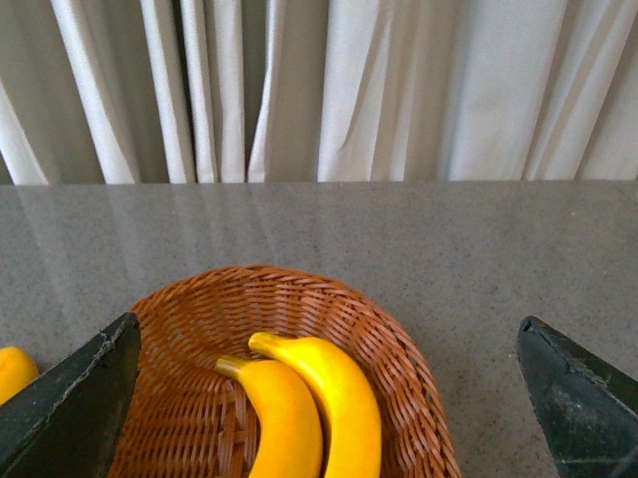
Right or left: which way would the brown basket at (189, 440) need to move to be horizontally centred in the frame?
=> Right.
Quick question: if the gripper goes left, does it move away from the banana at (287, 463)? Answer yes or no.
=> No.
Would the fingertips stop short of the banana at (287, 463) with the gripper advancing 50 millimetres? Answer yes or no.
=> Yes.
